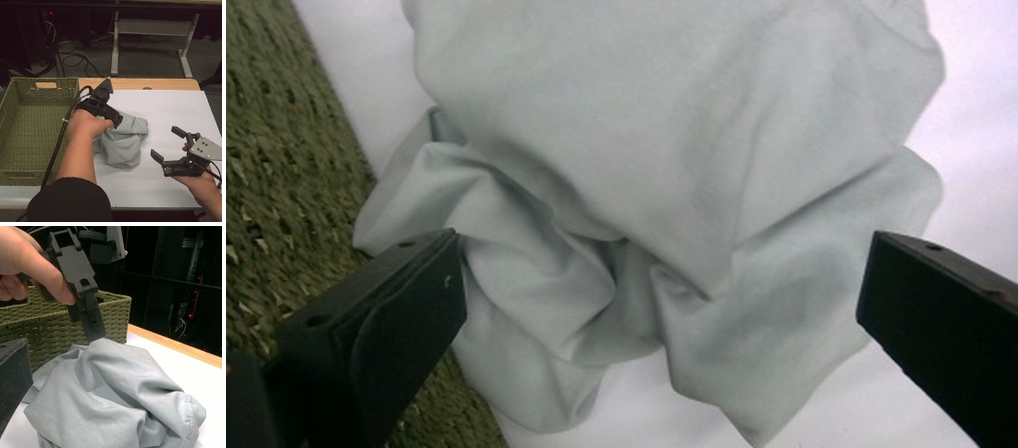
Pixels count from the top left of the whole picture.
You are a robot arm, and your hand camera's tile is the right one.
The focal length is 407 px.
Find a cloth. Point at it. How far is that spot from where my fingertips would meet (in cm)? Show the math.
Where the fingertips would meet: pixel (656, 251), depth ≈ 11.4 cm
Cloth: pixel (675, 141), depth ≈ 12.2 cm
Ahead = object depth - fingertip depth = 12.2 - 11.4 = 0.8 cm
Right of the fingertips ≈ 0.6 cm
Down from the fingertips ≈ -3.3 cm
Total distance = √(ahead² + right² + down²) = √(0.8² + 0.6² + (-3.3)²) = 3.4 cm
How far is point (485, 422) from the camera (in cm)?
20.0
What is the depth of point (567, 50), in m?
0.129
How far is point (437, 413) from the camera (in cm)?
16.6
